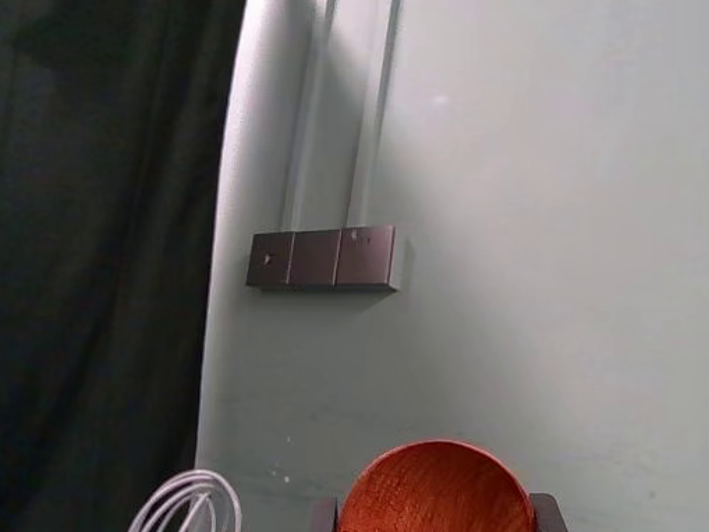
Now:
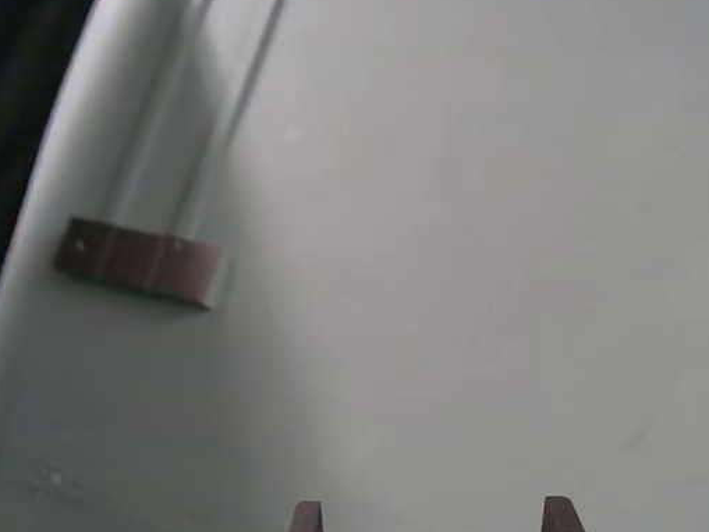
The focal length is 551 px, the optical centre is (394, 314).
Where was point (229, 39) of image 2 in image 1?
[358, 35]
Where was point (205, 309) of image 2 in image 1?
[391, 291]
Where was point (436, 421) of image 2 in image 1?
[668, 352]
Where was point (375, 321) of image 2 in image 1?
[570, 261]
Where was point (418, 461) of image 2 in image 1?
[656, 400]
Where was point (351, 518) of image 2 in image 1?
[591, 474]
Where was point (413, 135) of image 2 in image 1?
[567, 61]
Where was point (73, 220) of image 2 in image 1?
[255, 237]
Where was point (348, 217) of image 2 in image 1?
[516, 164]
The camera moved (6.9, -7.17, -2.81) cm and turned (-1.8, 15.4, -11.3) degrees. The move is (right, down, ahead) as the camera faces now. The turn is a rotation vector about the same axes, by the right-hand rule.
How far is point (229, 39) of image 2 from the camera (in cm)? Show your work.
Match in image 1: (358, 35)
Lens distortion: small
With the camera's turn undone = (358, 35) rotated by (1.8, -15.4, 11.3) degrees = (264, -16)
Disparity in y = -16 - 39 = -55 px
Pixels from centre = -16 - 314 = -330 px
Depth = (focal length × move down - pixels from centre × move ahead) / disparity = (551 × (-7.17) - (-330) × (-2.81)) / (-55) = (-3950.67 - 927.3) / (-55) = -4877.97 / (-55) = 88.7 cm
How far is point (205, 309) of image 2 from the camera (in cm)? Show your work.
Match in image 1: (391, 291)
Lens distortion: small
With the camera's turn undone = (391, 291) rotated by (1.8, -15.4, 11.3) degrees = (246, 257)
Disparity in y = 257 - 309 = -52 px
Pixels from centre = 257 - 314 = -57 px
Depth = (focal length × move down - pixels from centre × move ahead) / disparity = (551 × (-7.17) - (-57) × (-2.81)) / (-52) = (-3950.67 - 160.17) / (-52) = -4110.84 / (-52) = 79.1 cm
